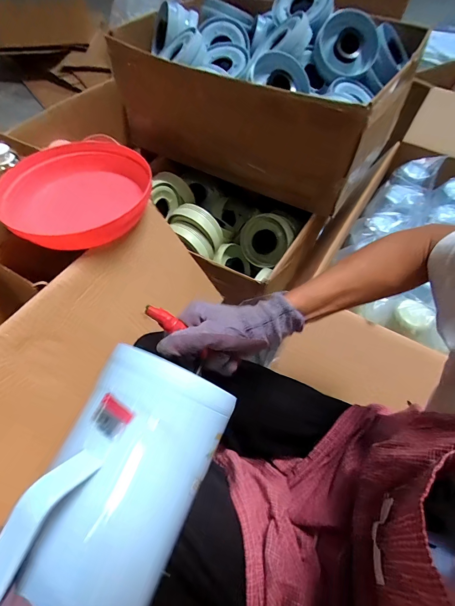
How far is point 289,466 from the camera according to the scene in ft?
1.406

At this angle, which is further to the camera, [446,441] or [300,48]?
[300,48]

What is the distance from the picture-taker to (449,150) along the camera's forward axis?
108.2 centimetres

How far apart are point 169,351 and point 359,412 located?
299mm

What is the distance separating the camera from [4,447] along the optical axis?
0.385 metres

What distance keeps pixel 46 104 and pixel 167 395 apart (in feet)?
6.958

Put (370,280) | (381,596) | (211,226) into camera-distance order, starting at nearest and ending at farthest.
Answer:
(381,596) < (370,280) < (211,226)

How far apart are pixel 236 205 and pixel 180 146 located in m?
0.249

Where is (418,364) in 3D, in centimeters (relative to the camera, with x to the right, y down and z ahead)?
(35.1, 11.3, 56.9)

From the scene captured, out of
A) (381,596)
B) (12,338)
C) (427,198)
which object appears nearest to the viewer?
(381,596)

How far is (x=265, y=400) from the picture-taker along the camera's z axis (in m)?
0.401

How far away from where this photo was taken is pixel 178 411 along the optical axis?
0.828ft

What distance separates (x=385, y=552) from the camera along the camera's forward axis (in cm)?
24.0

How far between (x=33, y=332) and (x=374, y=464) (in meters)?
0.428

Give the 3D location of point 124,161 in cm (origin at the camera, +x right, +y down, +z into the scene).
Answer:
(-17.7, -24.3, 53.1)

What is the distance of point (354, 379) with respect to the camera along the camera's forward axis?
23.51 inches

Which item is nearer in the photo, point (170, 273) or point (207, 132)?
point (170, 273)

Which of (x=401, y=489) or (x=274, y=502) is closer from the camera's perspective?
(x=401, y=489)

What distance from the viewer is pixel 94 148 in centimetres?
52.5

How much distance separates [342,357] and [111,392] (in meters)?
0.471

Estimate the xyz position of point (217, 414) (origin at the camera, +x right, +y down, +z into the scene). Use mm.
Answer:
(-9, 100, 278)

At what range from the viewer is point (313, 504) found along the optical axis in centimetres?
38.8

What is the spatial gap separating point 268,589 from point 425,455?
8.45 inches
